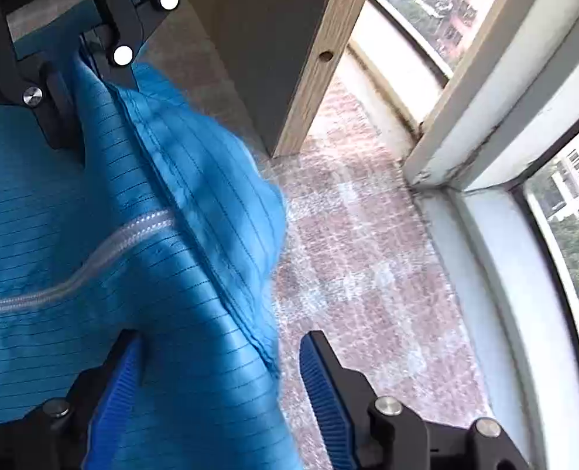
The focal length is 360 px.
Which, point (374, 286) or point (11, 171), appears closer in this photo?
point (11, 171)

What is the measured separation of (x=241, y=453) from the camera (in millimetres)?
95

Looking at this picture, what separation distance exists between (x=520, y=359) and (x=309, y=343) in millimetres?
160

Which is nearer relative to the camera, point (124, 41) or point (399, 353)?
point (124, 41)

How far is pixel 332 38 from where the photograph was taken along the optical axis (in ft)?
0.510

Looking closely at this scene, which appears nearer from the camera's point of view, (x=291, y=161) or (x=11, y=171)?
(x=11, y=171)

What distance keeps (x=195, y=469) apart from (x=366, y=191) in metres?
0.170

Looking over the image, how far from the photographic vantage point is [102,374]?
0.084 meters

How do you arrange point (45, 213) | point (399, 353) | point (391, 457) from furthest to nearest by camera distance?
point (399, 353) > point (45, 213) > point (391, 457)

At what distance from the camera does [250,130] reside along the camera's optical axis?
0.665 feet

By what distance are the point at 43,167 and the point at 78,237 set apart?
0.145 feet

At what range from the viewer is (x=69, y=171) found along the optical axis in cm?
13.5

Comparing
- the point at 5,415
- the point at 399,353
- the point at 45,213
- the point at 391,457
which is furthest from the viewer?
the point at 399,353

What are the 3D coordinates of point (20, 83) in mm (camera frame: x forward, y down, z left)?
(95, -58, 95)

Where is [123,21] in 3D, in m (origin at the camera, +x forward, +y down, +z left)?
(0.102, -0.077, 0.055)

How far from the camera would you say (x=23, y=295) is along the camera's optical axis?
0.115 m

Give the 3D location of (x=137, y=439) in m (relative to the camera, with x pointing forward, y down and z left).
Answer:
(0.102, 0.071, 0.049)

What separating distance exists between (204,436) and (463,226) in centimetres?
18.9

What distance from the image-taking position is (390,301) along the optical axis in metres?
0.187

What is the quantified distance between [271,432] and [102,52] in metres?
0.144

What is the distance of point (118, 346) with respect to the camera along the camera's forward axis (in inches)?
3.91

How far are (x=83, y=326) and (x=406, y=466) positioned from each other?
0.117m

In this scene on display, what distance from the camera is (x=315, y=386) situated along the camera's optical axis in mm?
106
